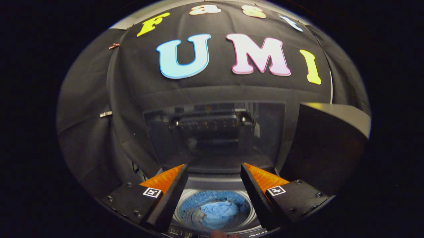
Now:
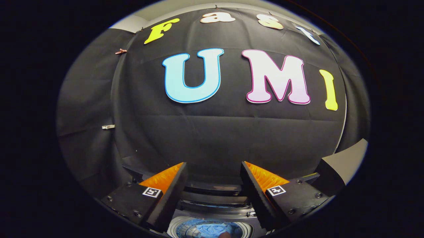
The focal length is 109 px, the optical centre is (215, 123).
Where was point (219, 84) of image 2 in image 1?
[207, 61]
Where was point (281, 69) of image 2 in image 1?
[261, 48]
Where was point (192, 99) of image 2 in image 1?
[185, 74]
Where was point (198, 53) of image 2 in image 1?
[189, 39]
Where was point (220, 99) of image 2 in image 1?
[209, 72]
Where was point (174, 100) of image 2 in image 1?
[169, 77]
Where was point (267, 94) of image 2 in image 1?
[250, 66]
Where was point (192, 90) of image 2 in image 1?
[184, 67]
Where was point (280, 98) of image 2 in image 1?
[262, 70]
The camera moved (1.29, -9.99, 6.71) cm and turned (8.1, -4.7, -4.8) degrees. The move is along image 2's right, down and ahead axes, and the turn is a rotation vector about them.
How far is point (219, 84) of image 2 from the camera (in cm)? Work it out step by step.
Match in image 1: (207, 61)
Lens distortion: too large to triangulate
Depth by eye: about 44.0 cm
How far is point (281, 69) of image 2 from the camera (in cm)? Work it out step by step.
Match in image 1: (261, 48)
Lens distortion: too large to triangulate
Depth by eye: about 39.0 cm
